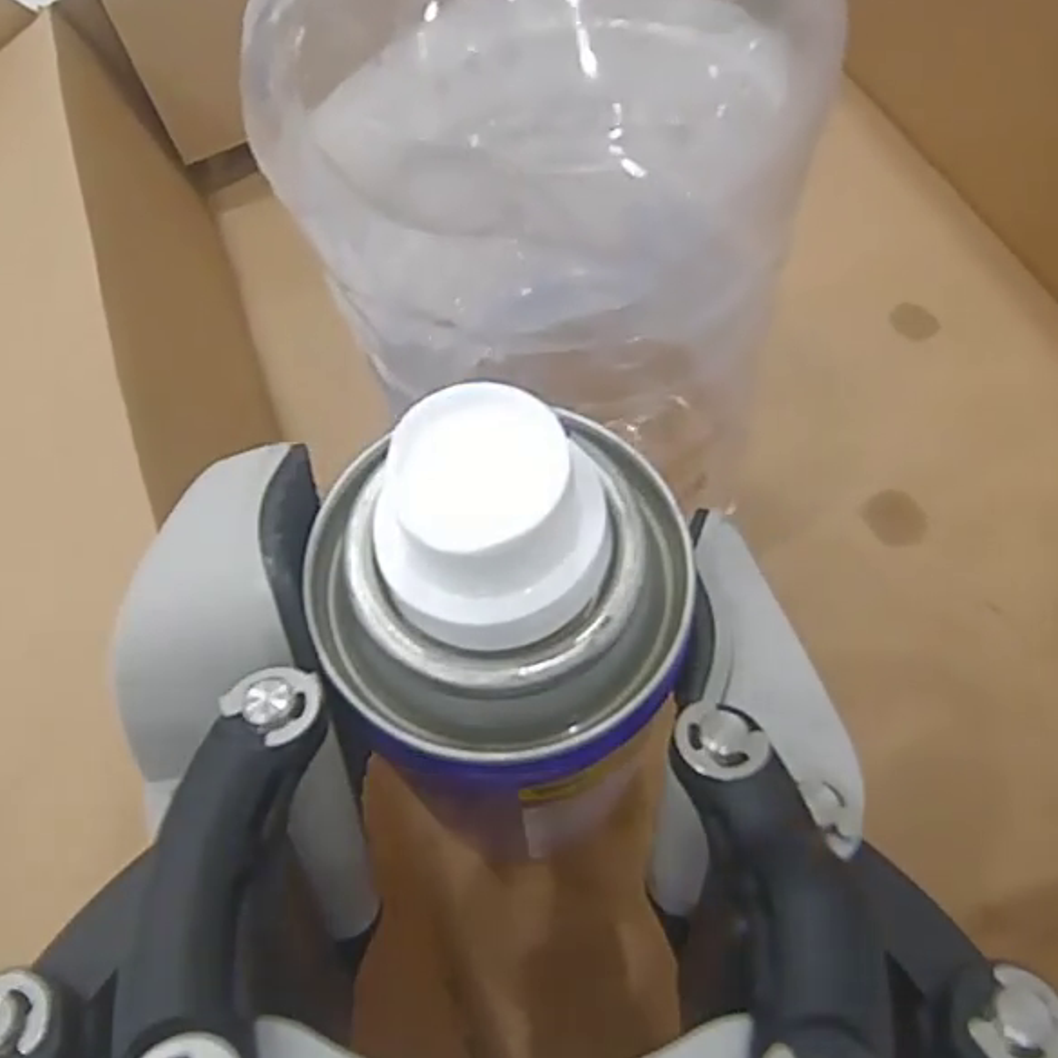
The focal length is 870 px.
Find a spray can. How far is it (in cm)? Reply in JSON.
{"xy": [488, 618], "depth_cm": 9.4}
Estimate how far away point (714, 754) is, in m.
0.09
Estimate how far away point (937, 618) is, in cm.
19.2
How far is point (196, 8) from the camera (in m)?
0.25
